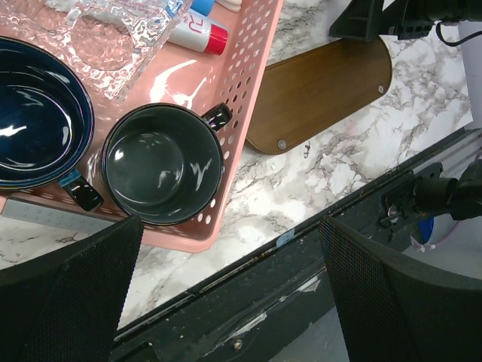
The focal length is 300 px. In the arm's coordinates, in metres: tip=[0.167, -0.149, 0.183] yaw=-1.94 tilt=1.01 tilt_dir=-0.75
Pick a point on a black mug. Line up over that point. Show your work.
Black mug: pixel (161, 160)
Where the gripper would land: (171, 211)
Offset right in the image ≈ 0.009 m (as if seen from straight overhead; perspective puts the point's pixel left of the landing spot)
Offset up in the image ≈ 0.046 m
Image right, in the arm's axes = (cos(yaw), sin(yaw)) = (cos(-1.94), sin(-1.94)) = (-0.361, -0.933)
Image up, in the arm's axes = (-sin(yaw), cos(yaw)) = (0.933, -0.361)
Move = offset right · image right + offset up · image up = 0.009 · (-0.361, -0.933) + 0.046 · (0.933, -0.361) = (0.040, -0.025) m
New position = tip + move = (0.167, -0.149) + (0.040, -0.025) = (0.207, -0.174) m
Distance to move = √(0.040² + (-0.025)²) = 0.047 m
Lined up already (within 0.02 m)? 0.047 ≥ 0.02, so no
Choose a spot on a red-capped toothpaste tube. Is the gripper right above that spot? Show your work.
Red-capped toothpaste tube: pixel (196, 33)
Where the gripper would land: (171, 211)
Offset right in the image ≈ 0.036 m
Offset up in the image ≈ 0.170 m
Image right, in the arm's axes = (cos(yaw), sin(yaw)) = (cos(-1.94), sin(-1.94)) = (-0.361, -0.933)
Image up, in the arm's axes = (-sin(yaw), cos(yaw)) = (0.933, -0.361)
Move = offset right · image right + offset up · image up = 0.036 · (-0.361, -0.933) + 0.170 · (0.933, -0.361) = (0.146, -0.095) m
New position = tip + move = (0.167, -0.149) + (0.146, -0.095) = (0.313, -0.244) m
Distance to move = √(0.146² + (-0.095)²) = 0.174 m
Lined up (within 0.02 m)? 0.174 ≥ 0.02, so no
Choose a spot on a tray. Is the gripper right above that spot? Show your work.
Tray: pixel (194, 81)
Where the gripper would land: (171, 211)
Offset right in the image ≈ 0.048 m
Offset up in the image ≈ 0.137 m
Image right, in the arm's axes = (cos(yaw), sin(yaw)) = (cos(-1.94), sin(-1.94)) = (-0.361, -0.933)
Image up, in the arm's axes = (-sin(yaw), cos(yaw)) = (0.933, -0.361)
Move = offset right · image right + offset up · image up = 0.048 · (-0.361, -0.933) + 0.137 · (0.933, -0.361) = (0.110, -0.094) m
New position = tip + move = (0.167, -0.149) + (0.110, -0.094) = (0.277, -0.243) m
Distance to move = √(0.110² + (-0.094)²) = 0.145 m
Lined up (within 0.02 m)? 0.145 ≥ 0.02, so no
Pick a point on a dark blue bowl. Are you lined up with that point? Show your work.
Dark blue bowl: pixel (46, 105)
Where the gripper would land: (171, 211)
Offset right in the image ≈ -0.088 m
Offset up in the image ≈ 0.085 m
Image right, in the arm's axes = (cos(yaw), sin(yaw)) = (cos(-1.94), sin(-1.94)) = (-0.361, -0.933)
Image up, in the arm's axes = (-sin(yaw), cos(yaw)) = (0.933, -0.361)
Move = offset right · image right + offset up · image up = -0.088 · (-0.361, -0.933) + 0.085 · (0.933, -0.361) = (0.111, 0.051) m
New position = tip + move = (0.167, -0.149) + (0.111, 0.051) = (0.278, -0.098) m
Distance to move = √(0.111² + 0.051²) = 0.122 m
Lined up (within 0.02 m)? 0.122 ≥ 0.02, so no
